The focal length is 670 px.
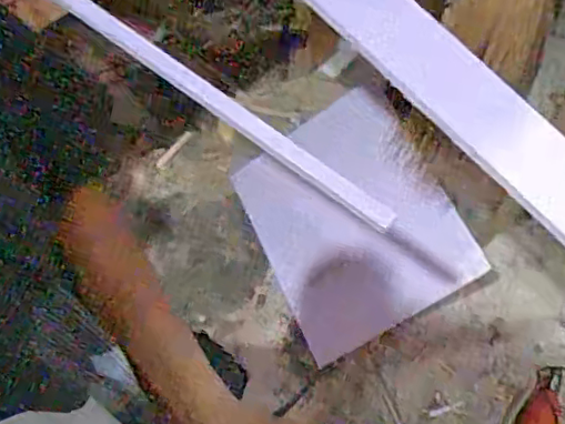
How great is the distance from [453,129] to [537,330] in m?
0.856

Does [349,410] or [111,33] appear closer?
[111,33]

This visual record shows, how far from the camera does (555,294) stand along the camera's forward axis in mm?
1517

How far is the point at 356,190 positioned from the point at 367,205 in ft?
0.133

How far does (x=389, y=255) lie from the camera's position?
141.2 cm

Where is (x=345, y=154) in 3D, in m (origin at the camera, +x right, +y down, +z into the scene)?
(0.136, -0.122, 1.445)

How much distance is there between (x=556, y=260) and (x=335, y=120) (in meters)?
0.598

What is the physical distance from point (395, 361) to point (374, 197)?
358 mm

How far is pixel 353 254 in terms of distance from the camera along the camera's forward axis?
1433 millimetres

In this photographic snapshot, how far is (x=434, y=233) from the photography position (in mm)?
1388

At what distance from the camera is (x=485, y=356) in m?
1.464

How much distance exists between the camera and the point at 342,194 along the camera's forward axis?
4.692 feet

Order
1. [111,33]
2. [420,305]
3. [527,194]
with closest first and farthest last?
1. [527,194]
2. [111,33]
3. [420,305]

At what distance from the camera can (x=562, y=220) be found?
2.518ft

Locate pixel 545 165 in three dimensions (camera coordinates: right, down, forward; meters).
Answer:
(0.299, -0.052, 0.772)

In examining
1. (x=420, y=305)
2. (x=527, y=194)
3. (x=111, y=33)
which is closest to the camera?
(x=527, y=194)

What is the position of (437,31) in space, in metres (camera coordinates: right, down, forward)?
(0.190, -0.220, 0.827)

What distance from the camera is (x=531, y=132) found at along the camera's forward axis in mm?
784

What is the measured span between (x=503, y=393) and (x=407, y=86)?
857mm

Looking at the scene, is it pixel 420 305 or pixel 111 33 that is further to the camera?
pixel 420 305

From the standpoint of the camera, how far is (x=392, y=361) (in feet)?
4.777

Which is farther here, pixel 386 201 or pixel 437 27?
pixel 386 201

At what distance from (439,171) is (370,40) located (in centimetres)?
59.9
